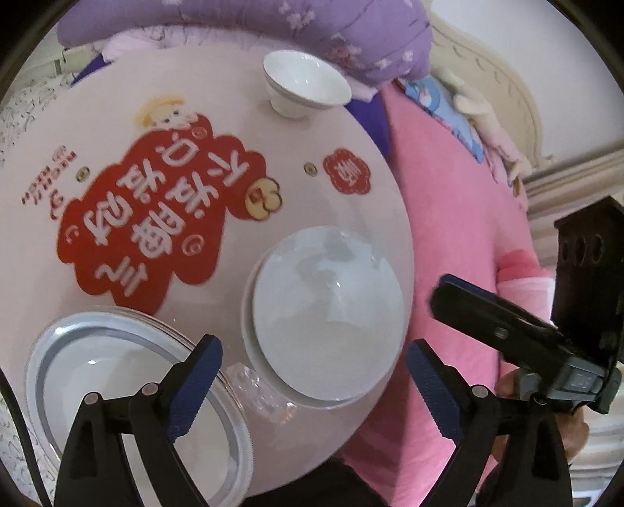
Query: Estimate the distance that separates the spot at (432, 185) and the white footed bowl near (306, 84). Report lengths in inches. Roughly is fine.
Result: 25 in
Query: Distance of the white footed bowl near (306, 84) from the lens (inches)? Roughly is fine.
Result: 12 in
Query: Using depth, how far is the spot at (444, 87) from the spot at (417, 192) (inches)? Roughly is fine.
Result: 34 in
